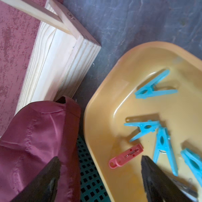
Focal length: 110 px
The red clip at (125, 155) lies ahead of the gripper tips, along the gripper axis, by 4.7 centimeters.
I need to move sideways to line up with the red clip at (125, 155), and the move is 3.6 centimeters to the right.
